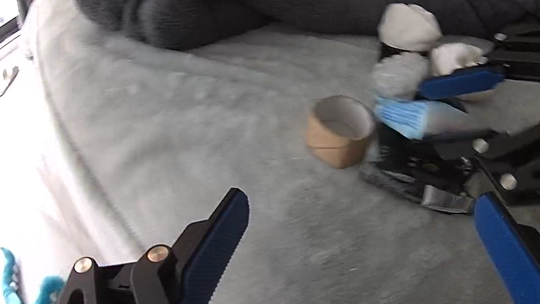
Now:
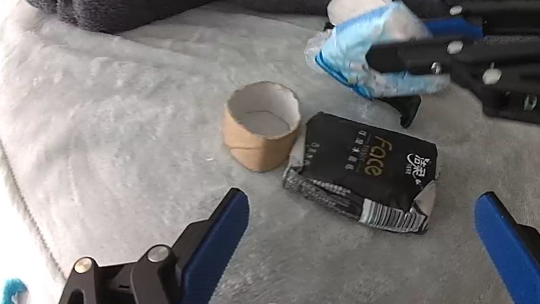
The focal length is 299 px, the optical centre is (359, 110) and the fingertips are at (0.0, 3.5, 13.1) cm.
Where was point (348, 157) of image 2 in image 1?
[410, 157]
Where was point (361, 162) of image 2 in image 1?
[419, 160]
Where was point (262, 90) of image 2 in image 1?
[337, 103]
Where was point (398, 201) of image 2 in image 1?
[450, 188]
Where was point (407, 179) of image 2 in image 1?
[457, 172]
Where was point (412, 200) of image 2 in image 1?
[462, 186]
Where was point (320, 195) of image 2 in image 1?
[392, 183]
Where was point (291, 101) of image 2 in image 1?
[362, 111]
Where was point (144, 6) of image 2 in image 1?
[212, 26]
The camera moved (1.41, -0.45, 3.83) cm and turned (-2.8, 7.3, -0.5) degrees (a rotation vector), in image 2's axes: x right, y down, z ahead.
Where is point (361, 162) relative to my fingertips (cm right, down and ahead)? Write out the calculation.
Same point in image 1: (419, 160)
Lens distortion: too large to triangulate
Depth by eye ≈ 13.9 cm
Right of the camera = (x - centre x) × depth / focal length = (361 - 359) × 13.9 / 299 = 0.1 cm
Down from the camera = (y - centre y) × depth / focal length = (162 - 110) × 13.9 / 299 = 2.4 cm
Offset = (right, down, depth) - fingertips = (0.1, 2.4, 13.9) - (0.0, 3.5, 13.1) = (0.1, -1.1, 0.8) cm
If I closed now, would that point be between the fingertips? maybe
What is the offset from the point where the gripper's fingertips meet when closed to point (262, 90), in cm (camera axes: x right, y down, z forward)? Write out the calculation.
Same point in image 1: (337, 103)
Lens distortion: too large to triangulate
Depth by eye ≈ 17.0 cm
Right of the camera ≈ -5.8 cm
Down from the camera ≈ -1.2 cm
Offset = (right, down, depth) - fingertips = (-5.8, -1.2, 17.0) - (0.0, 3.5, 13.1) = (-5.8, -4.7, 3.9) cm
If I closed now, would that point be between the fingertips? no
